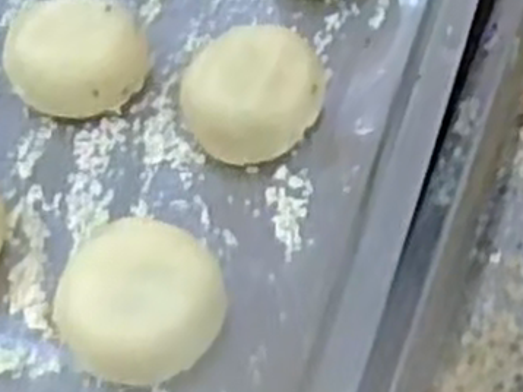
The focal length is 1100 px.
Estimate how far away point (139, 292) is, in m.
0.334
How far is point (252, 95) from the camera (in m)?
0.395
